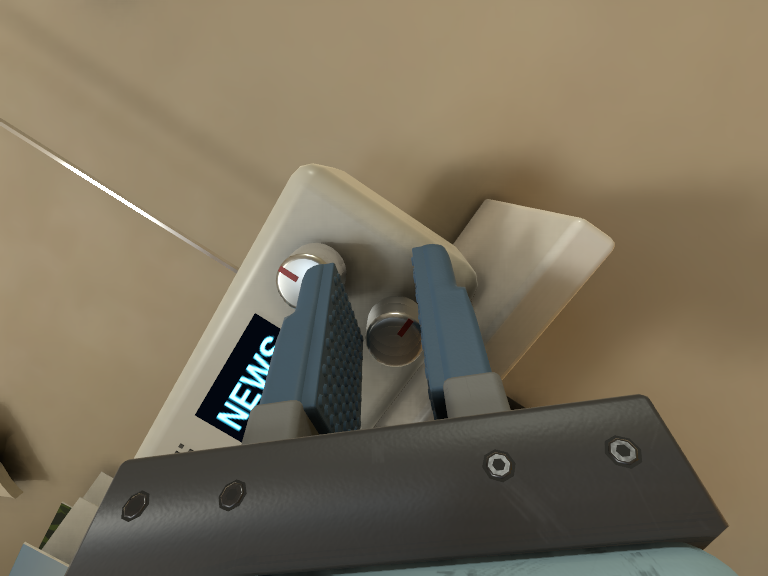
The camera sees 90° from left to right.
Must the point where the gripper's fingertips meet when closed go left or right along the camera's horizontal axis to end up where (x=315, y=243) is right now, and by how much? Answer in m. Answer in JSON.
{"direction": "left", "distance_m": 0.027}

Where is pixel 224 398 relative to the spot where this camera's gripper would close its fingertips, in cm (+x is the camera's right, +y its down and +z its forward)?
(-7.2, 4.6, 4.0)

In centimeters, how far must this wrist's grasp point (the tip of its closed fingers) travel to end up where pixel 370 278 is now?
2.3

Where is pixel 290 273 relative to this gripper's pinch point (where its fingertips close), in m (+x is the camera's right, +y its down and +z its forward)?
(-0.033, -0.008, 0.002)

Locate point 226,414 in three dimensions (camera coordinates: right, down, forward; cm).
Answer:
(-7.2, 5.7, 17.3)

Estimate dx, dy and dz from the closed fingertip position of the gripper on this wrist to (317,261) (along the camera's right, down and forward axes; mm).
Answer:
(-23, -13, 0)

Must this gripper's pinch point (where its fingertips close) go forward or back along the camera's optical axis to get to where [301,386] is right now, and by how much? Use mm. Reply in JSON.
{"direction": "back", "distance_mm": 46}

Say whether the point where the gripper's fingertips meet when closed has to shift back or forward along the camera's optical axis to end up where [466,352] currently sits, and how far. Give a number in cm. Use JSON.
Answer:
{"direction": "back", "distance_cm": 4.9}

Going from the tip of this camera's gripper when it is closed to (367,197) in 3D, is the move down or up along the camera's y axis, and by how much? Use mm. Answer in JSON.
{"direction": "up", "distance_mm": 40}

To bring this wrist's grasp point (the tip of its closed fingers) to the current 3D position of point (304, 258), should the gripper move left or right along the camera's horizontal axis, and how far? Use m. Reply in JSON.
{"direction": "left", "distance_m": 0.028}

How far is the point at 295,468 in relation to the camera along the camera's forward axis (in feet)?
0.210

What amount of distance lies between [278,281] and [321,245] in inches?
0.88

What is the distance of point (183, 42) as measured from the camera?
24.6cm

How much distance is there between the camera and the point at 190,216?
0.276 metres

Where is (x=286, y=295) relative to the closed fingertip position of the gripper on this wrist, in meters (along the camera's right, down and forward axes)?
(-0.035, -0.001, 0.004)

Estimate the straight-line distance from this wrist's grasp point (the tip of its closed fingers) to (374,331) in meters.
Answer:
0.014

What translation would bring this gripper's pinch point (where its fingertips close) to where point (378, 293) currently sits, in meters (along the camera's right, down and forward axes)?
(-0.003, -0.001, 0.023)

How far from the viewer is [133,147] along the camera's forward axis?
26.6 centimetres
